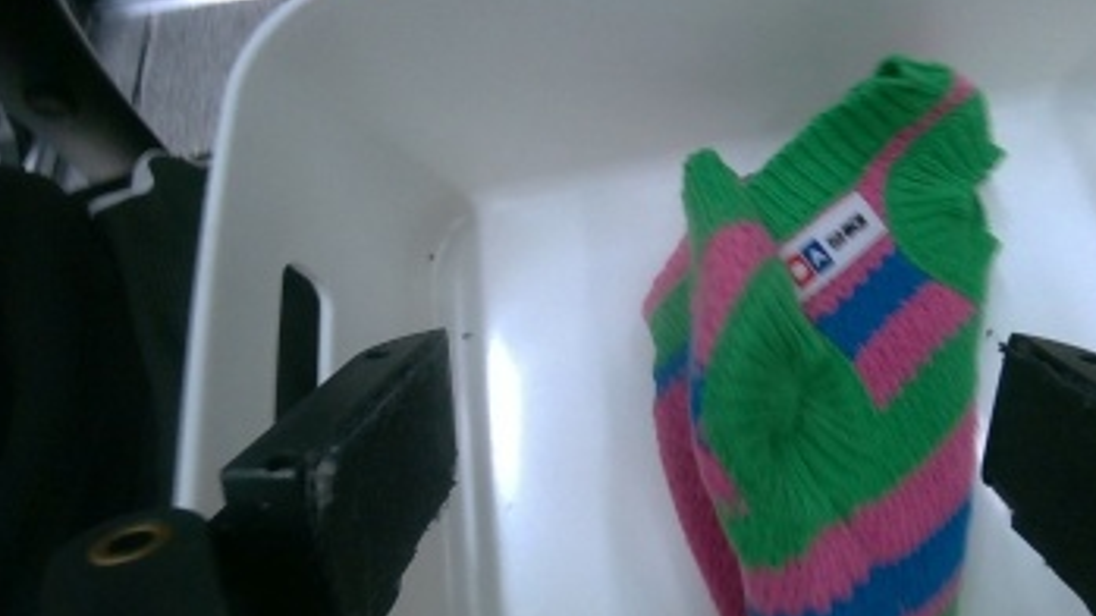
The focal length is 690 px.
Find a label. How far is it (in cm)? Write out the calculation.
Location: (846, 231)
Edges: (812, 225), (847, 266)
Apparent size = sqrt((847 - 812)^2 + (266 - 225)^2) = 54 px
True size ≈ 1.6 cm
Depth = focal length * true size / apparent size = 690 * 1.6 / 54 = 20.4 cm
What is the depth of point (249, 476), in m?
0.062
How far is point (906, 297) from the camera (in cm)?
19.1
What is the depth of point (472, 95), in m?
0.207
